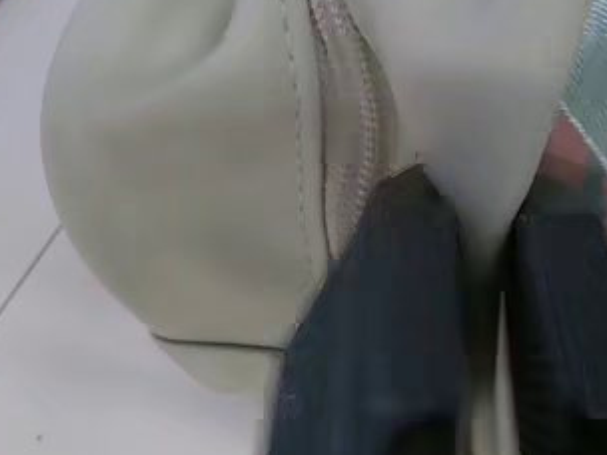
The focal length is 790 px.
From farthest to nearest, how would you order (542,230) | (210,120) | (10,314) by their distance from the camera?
(10,314)
(210,120)
(542,230)

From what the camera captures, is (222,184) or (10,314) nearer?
(222,184)

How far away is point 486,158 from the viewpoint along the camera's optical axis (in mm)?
79

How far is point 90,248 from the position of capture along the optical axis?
0.410ft

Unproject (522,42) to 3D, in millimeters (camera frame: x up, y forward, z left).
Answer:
(19, 76, -22)

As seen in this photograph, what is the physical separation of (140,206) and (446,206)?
0.054 meters

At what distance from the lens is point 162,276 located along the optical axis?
5.03 inches

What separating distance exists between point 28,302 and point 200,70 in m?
0.190

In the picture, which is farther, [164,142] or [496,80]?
[164,142]

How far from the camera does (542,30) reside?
0.250 feet

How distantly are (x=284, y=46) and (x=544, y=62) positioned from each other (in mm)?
36

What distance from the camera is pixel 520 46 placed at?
0.076 meters

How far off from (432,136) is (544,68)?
0.014 meters

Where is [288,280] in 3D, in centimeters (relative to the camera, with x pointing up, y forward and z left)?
(-0.8, 12.5, 0.2)

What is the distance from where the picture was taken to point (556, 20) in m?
0.077

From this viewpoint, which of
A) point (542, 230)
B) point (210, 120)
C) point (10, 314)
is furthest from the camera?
point (10, 314)

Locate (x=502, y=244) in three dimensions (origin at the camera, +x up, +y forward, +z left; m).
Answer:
(-0.002, 0.081, -0.021)

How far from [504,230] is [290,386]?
3.0cm

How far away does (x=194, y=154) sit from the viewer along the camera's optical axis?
0.359 ft

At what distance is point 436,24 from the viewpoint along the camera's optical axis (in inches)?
3.26

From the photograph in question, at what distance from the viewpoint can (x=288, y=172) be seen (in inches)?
4.28
